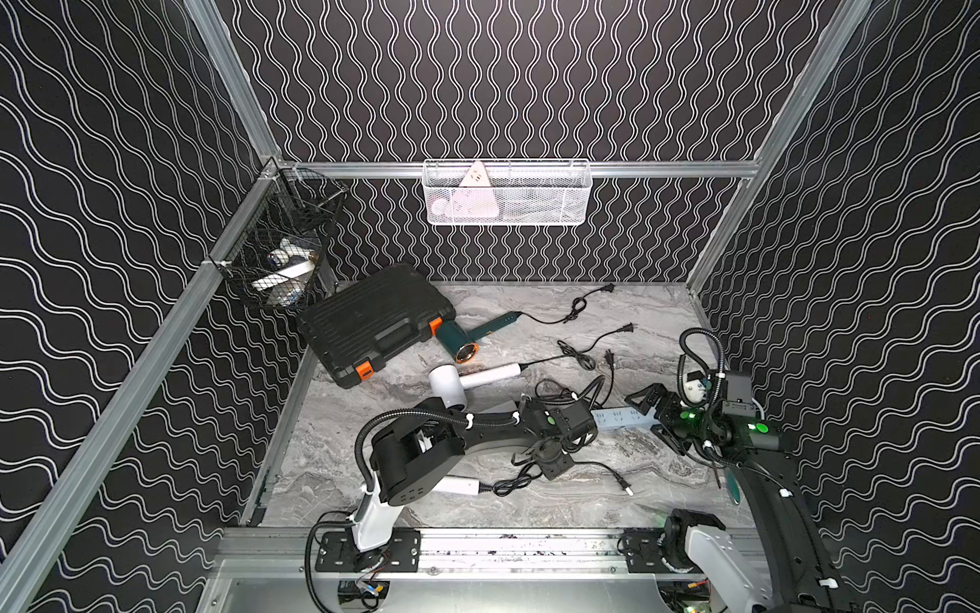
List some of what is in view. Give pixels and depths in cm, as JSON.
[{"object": "pink triangular card", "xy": [474, 197], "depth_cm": 87.4}, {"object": "white items in basket", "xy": [292, 266], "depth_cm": 77.5}, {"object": "green dryer black cable", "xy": [579, 304], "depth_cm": 117.4}, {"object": "black wire basket", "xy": [271, 256], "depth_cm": 85.4}, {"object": "green hair dryer", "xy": [462, 344], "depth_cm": 99.3}, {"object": "upper dryer black cable", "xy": [582, 357], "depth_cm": 103.7}]
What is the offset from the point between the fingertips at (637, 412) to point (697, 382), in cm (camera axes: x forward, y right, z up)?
-6.5, 9.2, 7.2
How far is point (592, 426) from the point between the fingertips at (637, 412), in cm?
14.2
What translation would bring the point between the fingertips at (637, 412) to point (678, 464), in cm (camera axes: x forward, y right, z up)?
7.6, 12.2, -13.5
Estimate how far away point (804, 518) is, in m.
0.454
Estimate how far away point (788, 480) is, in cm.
48.7
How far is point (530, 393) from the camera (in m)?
0.983
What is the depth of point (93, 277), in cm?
108.1
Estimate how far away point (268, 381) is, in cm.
93.2
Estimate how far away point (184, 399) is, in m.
0.675
